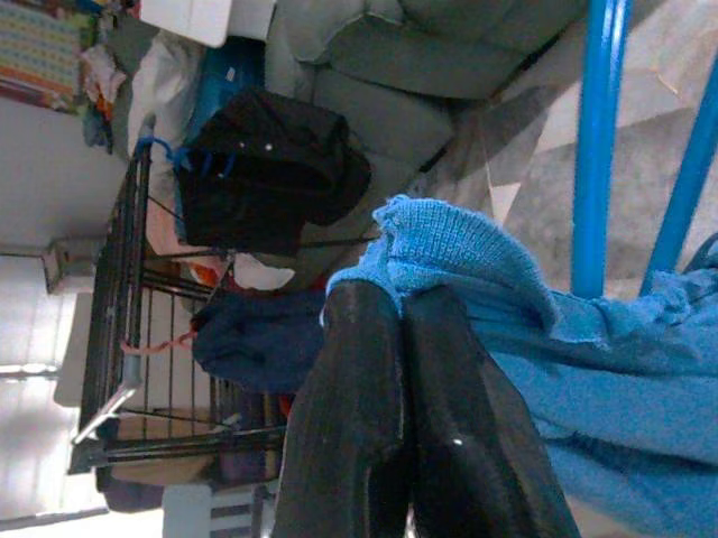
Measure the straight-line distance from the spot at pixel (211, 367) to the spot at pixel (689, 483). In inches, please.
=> Roughly 29.5 in in a straight line.
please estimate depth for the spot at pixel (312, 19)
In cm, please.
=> Estimated at 88.9 cm.
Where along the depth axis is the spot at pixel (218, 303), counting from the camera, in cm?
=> Looks like 80.5 cm.
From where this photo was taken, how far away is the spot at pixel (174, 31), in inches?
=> Roughly 40.4 in.
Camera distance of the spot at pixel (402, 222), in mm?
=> About 91 mm from the camera.
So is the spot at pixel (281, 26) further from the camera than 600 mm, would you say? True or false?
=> true
